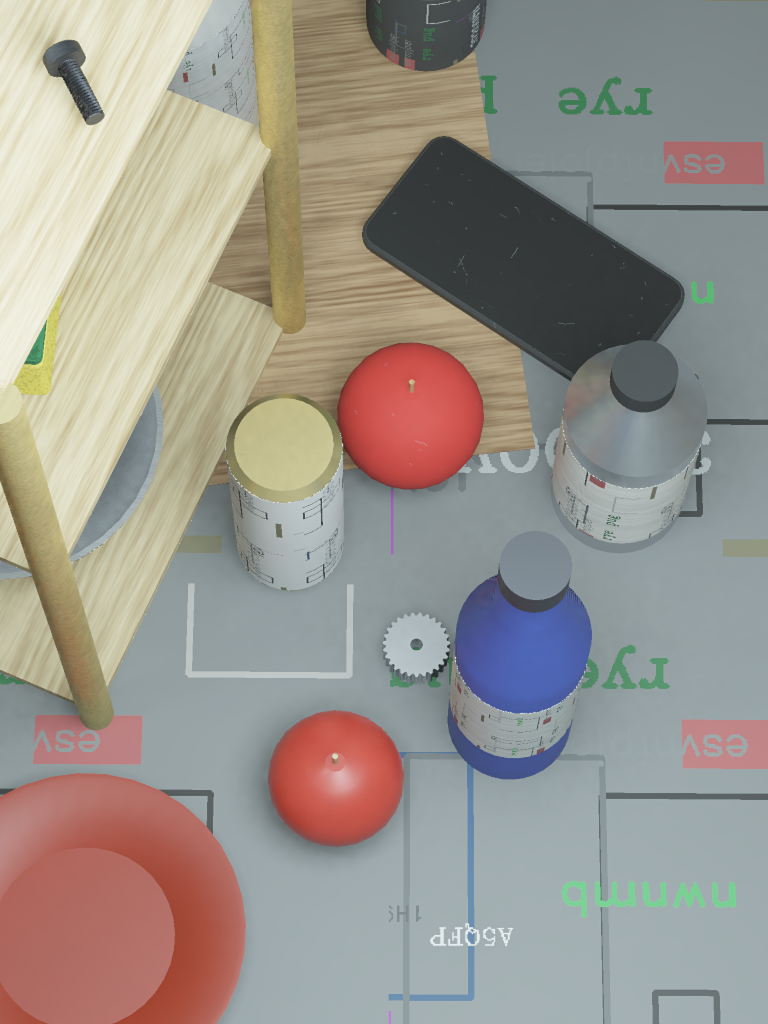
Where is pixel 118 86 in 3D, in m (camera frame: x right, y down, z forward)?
(-0.098, -0.158, 1.068)

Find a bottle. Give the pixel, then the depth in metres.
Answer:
(519, 661), 1.241 metres

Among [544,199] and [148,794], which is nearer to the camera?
[148,794]

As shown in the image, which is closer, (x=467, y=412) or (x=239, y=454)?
(x=239, y=454)

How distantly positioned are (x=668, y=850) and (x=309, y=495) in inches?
9.93

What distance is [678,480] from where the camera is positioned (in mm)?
1357

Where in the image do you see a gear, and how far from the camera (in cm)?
(410, 658), 139.8 cm

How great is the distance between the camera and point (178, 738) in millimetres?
1398

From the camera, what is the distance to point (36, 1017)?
134.7cm

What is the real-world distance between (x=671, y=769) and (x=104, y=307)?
1.196ft

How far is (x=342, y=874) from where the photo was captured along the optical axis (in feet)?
4.512

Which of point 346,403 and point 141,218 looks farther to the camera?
point 346,403

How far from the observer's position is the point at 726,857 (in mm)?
1379

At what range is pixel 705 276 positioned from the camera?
148.3 centimetres

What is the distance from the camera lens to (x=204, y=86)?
1389mm

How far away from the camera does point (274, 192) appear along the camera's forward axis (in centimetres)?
132.0

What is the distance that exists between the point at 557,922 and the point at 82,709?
0.247m

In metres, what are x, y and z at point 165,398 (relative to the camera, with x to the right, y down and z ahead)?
(-0.110, -0.057, 1.452)

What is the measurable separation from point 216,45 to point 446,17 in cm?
15.5
